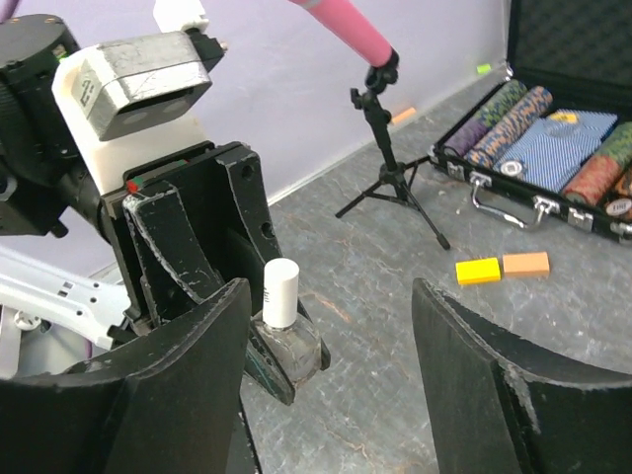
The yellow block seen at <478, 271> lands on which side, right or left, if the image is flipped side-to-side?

Left

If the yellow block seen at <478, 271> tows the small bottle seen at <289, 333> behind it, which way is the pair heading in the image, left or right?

Right

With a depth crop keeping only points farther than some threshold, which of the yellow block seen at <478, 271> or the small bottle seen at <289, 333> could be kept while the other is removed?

The yellow block

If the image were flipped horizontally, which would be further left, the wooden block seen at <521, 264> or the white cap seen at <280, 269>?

The wooden block

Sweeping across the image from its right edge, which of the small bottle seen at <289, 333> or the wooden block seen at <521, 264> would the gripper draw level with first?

The wooden block

